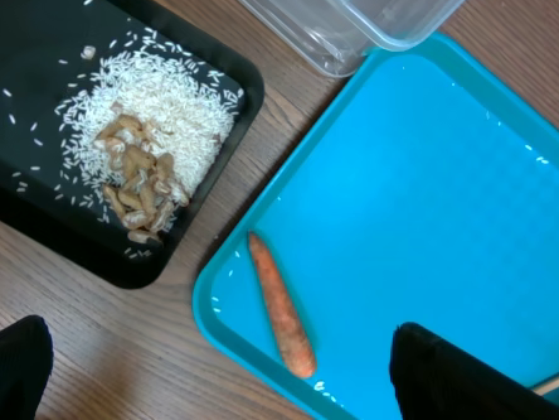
[INFO] which closer to hand, the carrot or the teal tray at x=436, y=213: the carrot
